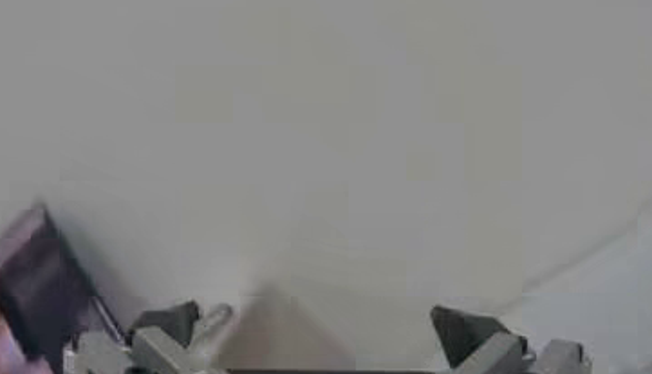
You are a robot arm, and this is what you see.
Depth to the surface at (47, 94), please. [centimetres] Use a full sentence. The surface at (47, 94) has a depth from the camera of 76.9 centimetres.
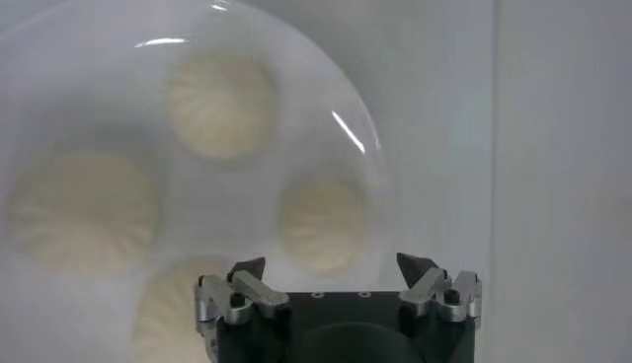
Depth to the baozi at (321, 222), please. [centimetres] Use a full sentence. The baozi at (321, 222) has a depth from the camera of 28.9 centimetres.
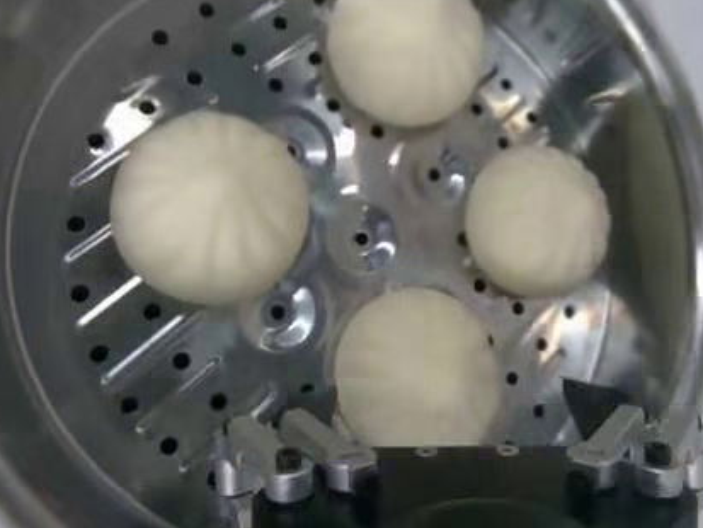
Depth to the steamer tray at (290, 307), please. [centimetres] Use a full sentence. The steamer tray at (290, 307) has a depth from the camera of 25.2 centimetres.
